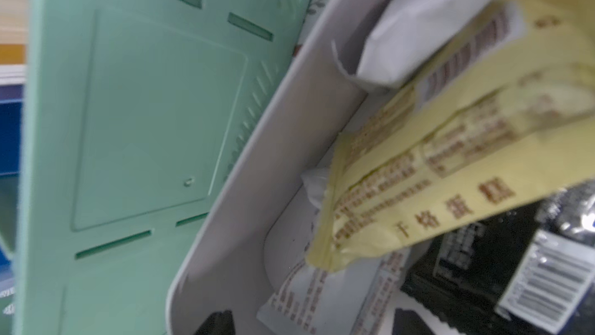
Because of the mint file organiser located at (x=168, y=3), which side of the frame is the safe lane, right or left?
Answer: right
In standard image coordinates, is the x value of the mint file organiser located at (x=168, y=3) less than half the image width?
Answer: yes
